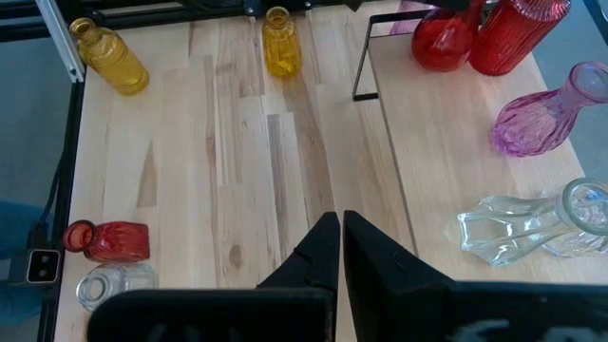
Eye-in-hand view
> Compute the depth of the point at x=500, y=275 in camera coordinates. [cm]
29.6 cm
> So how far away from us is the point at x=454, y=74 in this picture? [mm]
368 mm
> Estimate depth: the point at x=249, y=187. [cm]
47.8 cm
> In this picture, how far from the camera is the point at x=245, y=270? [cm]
43.9 cm
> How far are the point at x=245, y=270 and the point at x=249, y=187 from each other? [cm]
12.2 cm
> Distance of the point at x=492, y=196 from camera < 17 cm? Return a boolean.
false
